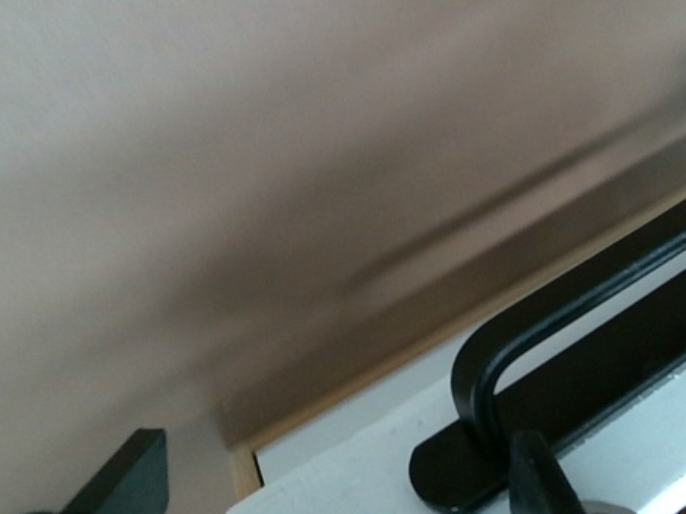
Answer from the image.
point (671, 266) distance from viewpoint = 0.198m.
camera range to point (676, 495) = 0.159m.
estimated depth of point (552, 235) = 0.344m.
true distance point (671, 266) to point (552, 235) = 0.148m.
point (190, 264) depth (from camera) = 0.277m.
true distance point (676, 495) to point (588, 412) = 0.030m.
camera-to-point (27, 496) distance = 0.284m.
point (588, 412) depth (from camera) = 0.172m.
